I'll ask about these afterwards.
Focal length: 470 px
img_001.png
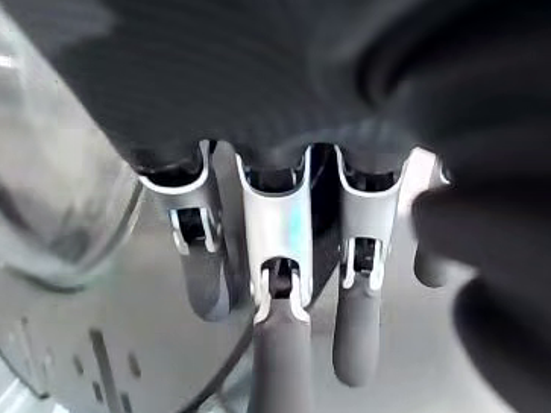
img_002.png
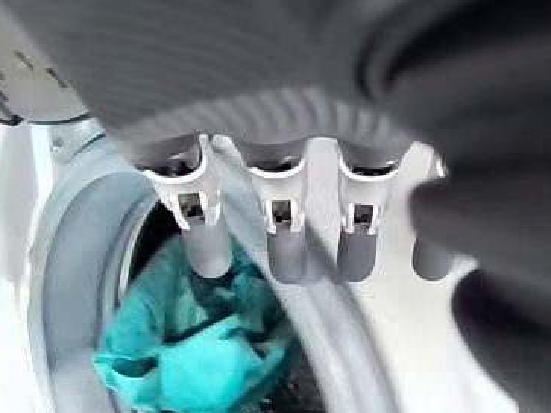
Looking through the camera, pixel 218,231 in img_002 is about 17.6 cm away.
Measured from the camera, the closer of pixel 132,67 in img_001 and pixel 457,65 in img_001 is pixel 457,65 in img_001.
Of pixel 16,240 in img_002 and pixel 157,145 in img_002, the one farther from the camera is pixel 16,240 in img_002.
